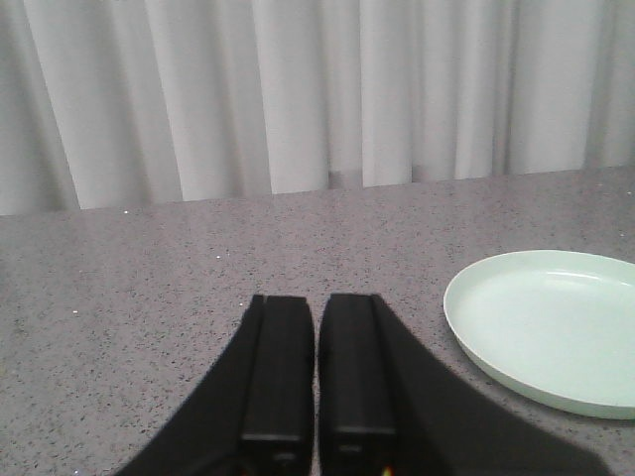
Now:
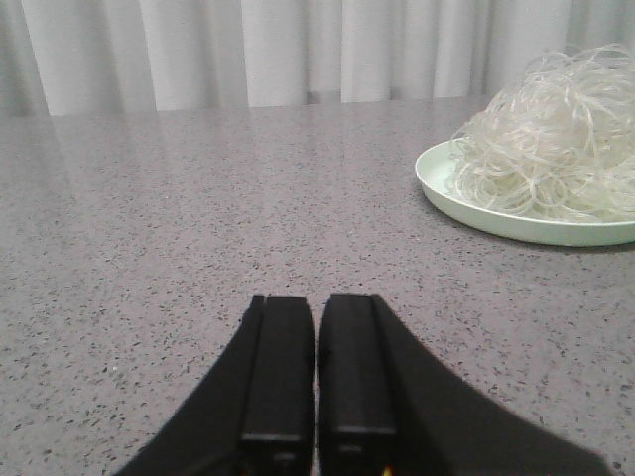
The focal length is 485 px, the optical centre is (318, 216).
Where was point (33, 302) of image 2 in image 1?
out of view
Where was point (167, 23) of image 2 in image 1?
[192, 123]
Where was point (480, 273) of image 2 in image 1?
hidden
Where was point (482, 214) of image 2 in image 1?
[520, 381]
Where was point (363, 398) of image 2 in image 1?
on the gripper
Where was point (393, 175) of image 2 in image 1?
[422, 300]
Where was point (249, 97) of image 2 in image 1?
[273, 187]
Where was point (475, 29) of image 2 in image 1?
[495, 111]
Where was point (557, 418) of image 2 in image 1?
out of view
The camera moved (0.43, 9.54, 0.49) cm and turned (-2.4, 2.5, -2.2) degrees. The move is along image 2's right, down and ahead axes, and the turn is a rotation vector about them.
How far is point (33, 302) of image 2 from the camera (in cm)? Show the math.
Match in image 1: out of view, so can't triangulate
Depth by eye ~ 27.3 cm
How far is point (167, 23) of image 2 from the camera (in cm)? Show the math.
Match in image 1: (192, 123)
Lens distortion: small
Corrected for the turn = (192, 123) rotated by (2.4, -2.5, 2.2) degrees = (172, 95)
Parallax in y = 95 - 23 = 72 px
Pixels from centre = 95 - 216 = -121 px
Depth = (focal length * move down - pixels from centre * move ahead) / parallax = (485 * 9.54 - (-121) * 0.49) / 72 = (4626.9 - (-59.29)) / 72 = 4686.19 / 72 = 65.1 cm
